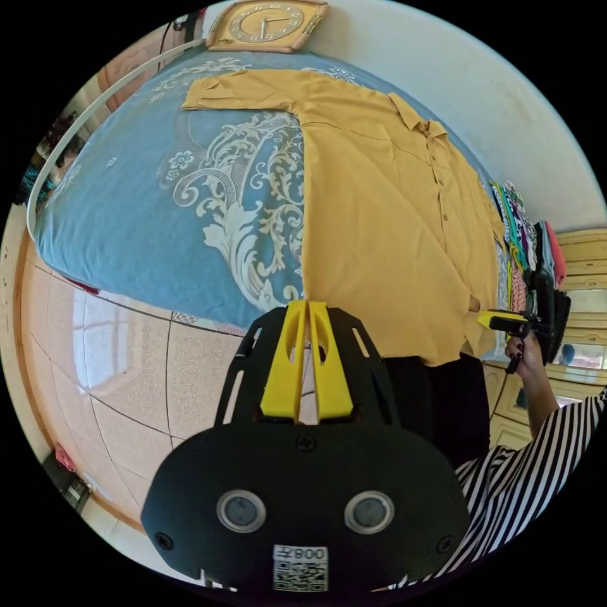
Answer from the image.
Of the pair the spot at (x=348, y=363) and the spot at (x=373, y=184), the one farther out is the spot at (x=373, y=184).
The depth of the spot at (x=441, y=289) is 11 inches.
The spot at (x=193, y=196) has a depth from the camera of 7 inches.
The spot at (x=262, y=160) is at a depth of 8 inches.
